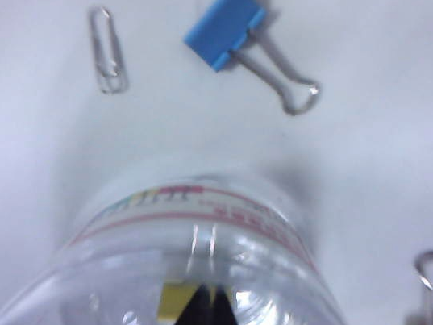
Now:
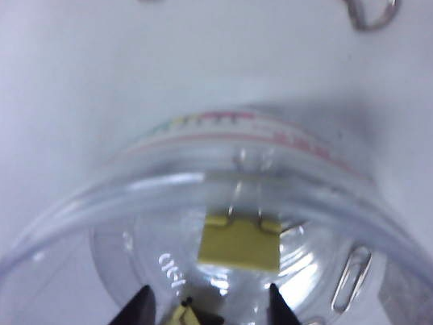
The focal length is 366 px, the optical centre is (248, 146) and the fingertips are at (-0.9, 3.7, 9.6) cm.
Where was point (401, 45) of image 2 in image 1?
[324, 125]
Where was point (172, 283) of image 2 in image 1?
out of view
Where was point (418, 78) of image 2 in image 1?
[340, 150]
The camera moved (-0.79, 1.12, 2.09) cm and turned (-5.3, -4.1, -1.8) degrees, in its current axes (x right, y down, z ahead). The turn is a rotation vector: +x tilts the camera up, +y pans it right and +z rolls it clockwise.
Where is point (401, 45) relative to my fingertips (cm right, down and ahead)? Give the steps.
Same point in image 1: (324, 125)
Lens distortion: small
Corrected for the turn = (324, 125) rotated by (5.3, 4.1, 1.8) degrees = (354, 93)
Disparity in y = 93 − 45 = 48 px
Pixels from centre = 93 − 146 = -53 px
Depth = (focal length × move down − pixels from centre × move ahead) / disparity = (366 × 1.12 − (-53) × 2.09) / 48 = (409.92 − (-110.77)) / 48 = 520.69 / 48 = 10.8 cm
Right of the camera = (x − centre x) × depth / focal length = (401 − 248) × 10.8 / 366 = 4.5 cm
Down from the camera = (y − centre y) × depth / focal length = (45 − 146) × 10.8 / 366 = -3.0 cm
Offset = (right, down, depth) − fingertips = (4.5, -3.0, 10.8) − (-0.9, 3.7, 9.6) = (5.4, -6.7, 1.2) cm
Between the fingers? no
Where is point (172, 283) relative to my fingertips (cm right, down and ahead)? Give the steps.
Same point in image 1: out of view, so can't triangulate
Estimated depth ≈ 13.3 cm
Right of the camera = (x − centre x) × depth / focal length = (172 − 248) × 13.3 / 366 = -2.8 cm
Down from the camera = (y − centre y) × depth / focal length = (283 − 146) × 13.3 / 366 = 5.0 cm
Offset = (right, down, depth) − fingertips = (-2.8, 5.0, 13.3) − (-0.9, 3.7, 9.6) = (-1.9, 1.3, 3.7) cm
Between the fingers? no
